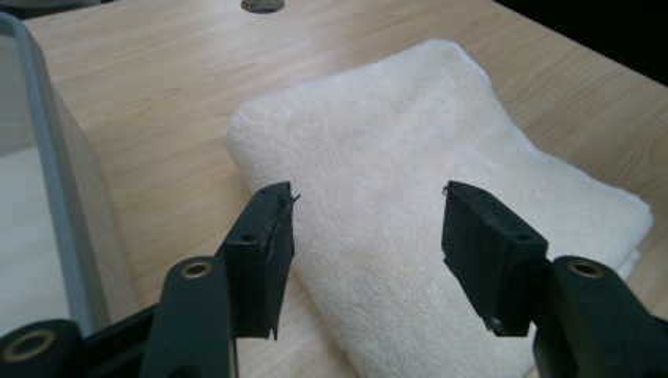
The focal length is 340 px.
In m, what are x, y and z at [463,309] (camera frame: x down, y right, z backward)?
(0.053, 0.057, -0.149)

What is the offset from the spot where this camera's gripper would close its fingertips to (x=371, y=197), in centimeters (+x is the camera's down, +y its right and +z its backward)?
(-0.3, 0.9, -6.2)

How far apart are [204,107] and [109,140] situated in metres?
0.073

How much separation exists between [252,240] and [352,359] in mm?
101

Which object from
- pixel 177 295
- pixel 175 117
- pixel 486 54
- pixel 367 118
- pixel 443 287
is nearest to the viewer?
pixel 177 295

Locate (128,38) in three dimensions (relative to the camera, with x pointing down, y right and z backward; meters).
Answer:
(-0.148, -0.202, -0.333)

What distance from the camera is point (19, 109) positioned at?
216 mm

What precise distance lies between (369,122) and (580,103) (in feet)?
0.756

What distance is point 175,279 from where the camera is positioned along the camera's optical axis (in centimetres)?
6.5

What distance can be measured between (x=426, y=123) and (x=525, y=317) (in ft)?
0.505

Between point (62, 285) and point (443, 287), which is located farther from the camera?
point (62, 285)

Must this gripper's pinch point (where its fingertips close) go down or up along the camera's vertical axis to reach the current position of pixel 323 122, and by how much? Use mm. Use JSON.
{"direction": "up", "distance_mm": 46}

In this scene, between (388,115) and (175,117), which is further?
(175,117)

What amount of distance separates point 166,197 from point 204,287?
184mm

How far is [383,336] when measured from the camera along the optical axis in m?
0.143

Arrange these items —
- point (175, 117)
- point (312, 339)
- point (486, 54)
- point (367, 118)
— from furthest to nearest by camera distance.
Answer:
1. point (486, 54)
2. point (175, 117)
3. point (367, 118)
4. point (312, 339)

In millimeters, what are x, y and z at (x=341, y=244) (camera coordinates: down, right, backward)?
(26, 3, -160)

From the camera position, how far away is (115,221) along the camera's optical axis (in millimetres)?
211

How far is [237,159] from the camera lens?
198 mm

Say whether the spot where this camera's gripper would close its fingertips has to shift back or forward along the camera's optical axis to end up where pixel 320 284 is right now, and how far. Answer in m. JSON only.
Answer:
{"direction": "forward", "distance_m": 0.044}

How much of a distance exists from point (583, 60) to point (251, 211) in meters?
0.409

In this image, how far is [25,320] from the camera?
0.558 feet

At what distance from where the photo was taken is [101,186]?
8.47 inches

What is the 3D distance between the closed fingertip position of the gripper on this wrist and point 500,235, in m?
0.048

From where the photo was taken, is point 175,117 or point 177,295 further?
point 175,117

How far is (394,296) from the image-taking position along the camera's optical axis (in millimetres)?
150

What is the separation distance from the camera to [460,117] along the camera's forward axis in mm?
217
